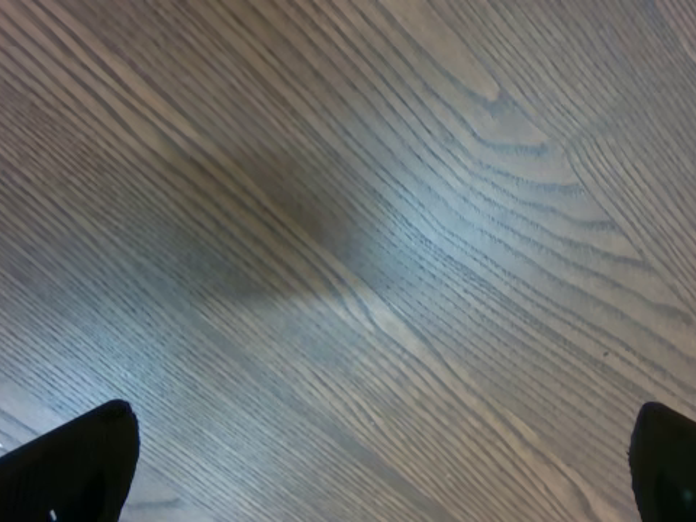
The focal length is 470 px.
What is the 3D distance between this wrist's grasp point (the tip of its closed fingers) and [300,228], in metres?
0.16

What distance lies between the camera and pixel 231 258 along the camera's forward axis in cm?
24.6

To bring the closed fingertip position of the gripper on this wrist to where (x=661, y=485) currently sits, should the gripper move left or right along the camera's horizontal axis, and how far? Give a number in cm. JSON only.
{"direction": "right", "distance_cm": 4.9}

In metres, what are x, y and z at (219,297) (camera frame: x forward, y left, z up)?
(0.250, 0.066, -0.019)

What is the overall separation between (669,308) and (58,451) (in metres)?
0.31

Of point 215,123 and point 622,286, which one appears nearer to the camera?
point 215,123

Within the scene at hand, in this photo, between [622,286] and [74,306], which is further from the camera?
[622,286]

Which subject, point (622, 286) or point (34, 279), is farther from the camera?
point (622, 286)

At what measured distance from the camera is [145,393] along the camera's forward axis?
25.7 centimetres

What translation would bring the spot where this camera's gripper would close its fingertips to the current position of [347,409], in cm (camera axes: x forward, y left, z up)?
(17.3, 0.5, -5.1)

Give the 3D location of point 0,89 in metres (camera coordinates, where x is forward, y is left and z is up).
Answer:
(0.223, 0.158, 0.078)

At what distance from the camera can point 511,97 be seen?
24.1cm

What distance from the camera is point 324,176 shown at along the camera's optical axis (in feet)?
0.79

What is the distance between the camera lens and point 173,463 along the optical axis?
0.27 meters

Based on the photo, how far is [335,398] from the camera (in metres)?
0.27

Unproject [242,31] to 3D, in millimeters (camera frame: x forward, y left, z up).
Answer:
(225, 49, 109)

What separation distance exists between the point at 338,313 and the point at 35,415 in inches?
6.56

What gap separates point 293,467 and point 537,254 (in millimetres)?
185

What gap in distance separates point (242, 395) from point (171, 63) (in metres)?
0.17

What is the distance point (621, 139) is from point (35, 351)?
33.0 cm

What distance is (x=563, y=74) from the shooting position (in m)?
0.24

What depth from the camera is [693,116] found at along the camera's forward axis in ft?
0.82

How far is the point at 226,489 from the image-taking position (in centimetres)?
27.2

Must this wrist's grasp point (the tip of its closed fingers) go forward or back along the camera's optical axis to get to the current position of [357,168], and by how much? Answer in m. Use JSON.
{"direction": "forward", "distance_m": 0.147}

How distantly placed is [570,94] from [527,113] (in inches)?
1.03
